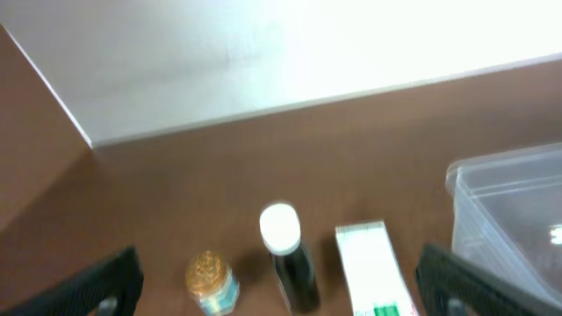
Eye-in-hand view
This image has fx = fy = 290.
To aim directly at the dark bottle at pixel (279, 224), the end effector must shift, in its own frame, down.
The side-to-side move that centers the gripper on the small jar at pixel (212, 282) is 6.4 centimetres to the left.
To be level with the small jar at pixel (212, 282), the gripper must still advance 11.4 centimetres.
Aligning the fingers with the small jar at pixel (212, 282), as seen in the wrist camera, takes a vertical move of 14.5 centimetres down.
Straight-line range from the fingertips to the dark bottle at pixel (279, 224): 12.3 centimetres.
